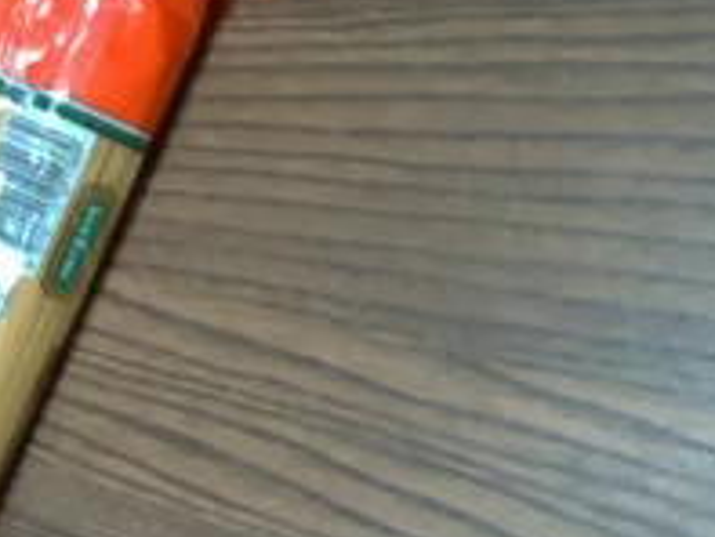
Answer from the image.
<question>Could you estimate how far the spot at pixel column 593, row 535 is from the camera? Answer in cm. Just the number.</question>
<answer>28</answer>
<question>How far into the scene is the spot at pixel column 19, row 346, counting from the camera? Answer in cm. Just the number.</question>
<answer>33</answer>
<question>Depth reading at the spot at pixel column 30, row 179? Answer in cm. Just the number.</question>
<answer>33</answer>
